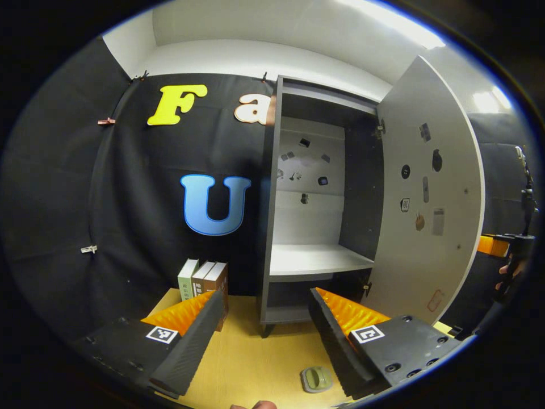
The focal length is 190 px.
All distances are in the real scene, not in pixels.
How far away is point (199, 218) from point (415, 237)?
83.0 centimetres

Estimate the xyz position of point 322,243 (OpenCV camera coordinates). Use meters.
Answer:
(0.228, 0.198, 0.782)

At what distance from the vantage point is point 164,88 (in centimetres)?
67.5

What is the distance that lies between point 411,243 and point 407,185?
0.597ft

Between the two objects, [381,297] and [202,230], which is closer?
[381,297]

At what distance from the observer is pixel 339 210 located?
31.20 inches

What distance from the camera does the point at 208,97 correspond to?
0.766 meters

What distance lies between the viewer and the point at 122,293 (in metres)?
0.616

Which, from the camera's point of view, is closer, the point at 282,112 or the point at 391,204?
the point at 391,204

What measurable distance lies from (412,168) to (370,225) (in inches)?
10.91

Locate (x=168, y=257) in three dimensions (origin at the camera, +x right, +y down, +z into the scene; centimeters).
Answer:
(-50.0, 28.7, 73.8)

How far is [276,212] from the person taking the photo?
74.4 cm

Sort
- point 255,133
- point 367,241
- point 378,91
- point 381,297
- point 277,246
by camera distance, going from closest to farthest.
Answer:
1. point 381,297
2. point 367,241
3. point 277,246
4. point 255,133
5. point 378,91

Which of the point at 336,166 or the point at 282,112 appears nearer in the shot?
the point at 282,112

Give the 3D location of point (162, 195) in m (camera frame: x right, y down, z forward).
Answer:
(-0.507, -0.051, 0.731)

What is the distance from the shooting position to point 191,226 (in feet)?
2.550

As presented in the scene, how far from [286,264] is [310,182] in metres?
0.442

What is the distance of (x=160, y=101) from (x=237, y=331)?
1.243 metres

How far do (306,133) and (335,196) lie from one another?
0.352 metres

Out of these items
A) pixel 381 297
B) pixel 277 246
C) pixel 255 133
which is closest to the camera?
pixel 381 297

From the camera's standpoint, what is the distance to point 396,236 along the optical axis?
0.433m

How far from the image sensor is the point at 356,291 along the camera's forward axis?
55.1cm

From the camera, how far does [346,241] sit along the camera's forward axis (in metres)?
0.732
